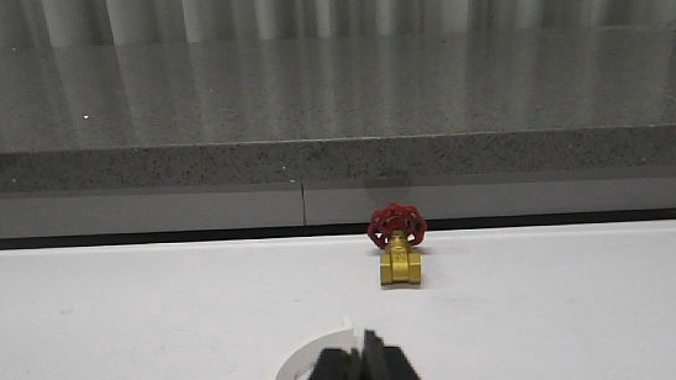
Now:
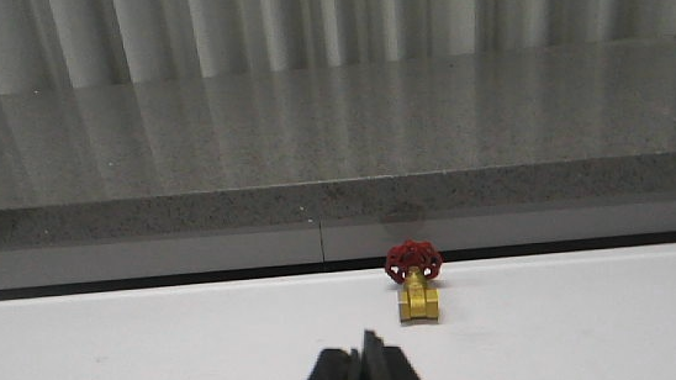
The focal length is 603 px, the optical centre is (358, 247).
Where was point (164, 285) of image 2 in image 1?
[137, 243]
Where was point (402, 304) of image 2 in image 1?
[384, 266]
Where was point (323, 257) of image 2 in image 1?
[304, 220]
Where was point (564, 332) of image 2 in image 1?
[548, 300]
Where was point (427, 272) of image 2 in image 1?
[411, 237]
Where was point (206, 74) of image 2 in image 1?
[192, 39]
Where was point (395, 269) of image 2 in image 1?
[378, 234]
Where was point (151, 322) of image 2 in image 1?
[120, 278]
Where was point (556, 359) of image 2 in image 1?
[540, 326]
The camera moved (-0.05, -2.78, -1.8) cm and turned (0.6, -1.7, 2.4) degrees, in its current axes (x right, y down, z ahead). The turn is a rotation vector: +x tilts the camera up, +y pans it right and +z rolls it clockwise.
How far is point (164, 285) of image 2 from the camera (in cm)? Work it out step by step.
Match in image 1: (137, 243)
Lens distortion: small
Without the rotation = (137, 243) rotated by (-0.6, 1.7, -2.4) degrees = (157, 258)
Parallax in y = 258 − 285 = -27 px
Pixels from centre = 258 − 247 = 11 px
Depth = (focal length × move down − pixels from centre × move ahead) ÷ parallax = (603 × (-2.78) − 11 × (-1.8)) ÷ (-27) = (-1676.34 − (-19.8)) ÷ (-27) = -1656.54 ÷ (-27) = 61.4 cm
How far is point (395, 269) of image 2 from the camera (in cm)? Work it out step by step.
Match in image 1: (378, 234)
Lens distortion: small
Without the rotation = (378, 234) rotated by (-0.6, 1.7, -2.4) degrees = (395, 239)
Parallax in y = 239 − 269 = -30 px
Pixels from centre = 239 − 247 = -8 px
Depth = (focal length × move down − pixels from centre × move ahead) ÷ parallax = (603 × (-2.78) − (-8) × (-1.8)) ÷ (-30) = (-1676.34 − 14.4) ÷ (-30) = -1690.74 ÷ (-30) = 56.4 cm
